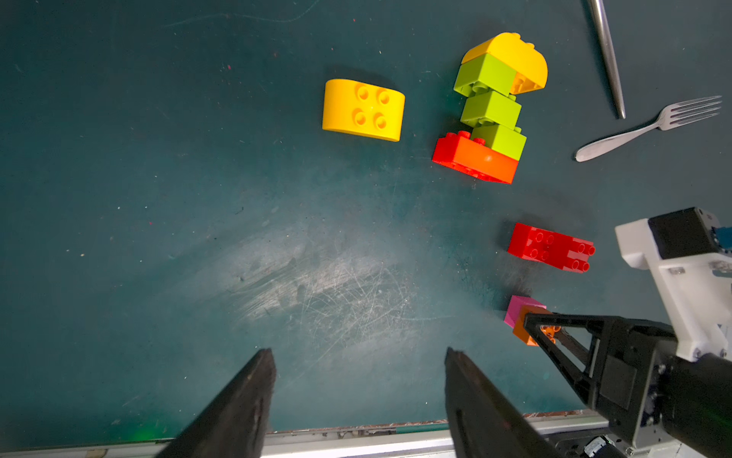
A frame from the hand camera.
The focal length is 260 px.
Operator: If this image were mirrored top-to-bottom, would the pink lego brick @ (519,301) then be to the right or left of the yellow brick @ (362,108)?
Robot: right
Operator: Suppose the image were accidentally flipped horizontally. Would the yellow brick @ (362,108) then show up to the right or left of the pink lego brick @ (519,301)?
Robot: right
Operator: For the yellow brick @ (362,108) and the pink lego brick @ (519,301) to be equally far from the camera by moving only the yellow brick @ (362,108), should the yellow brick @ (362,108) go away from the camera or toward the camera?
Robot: away from the camera
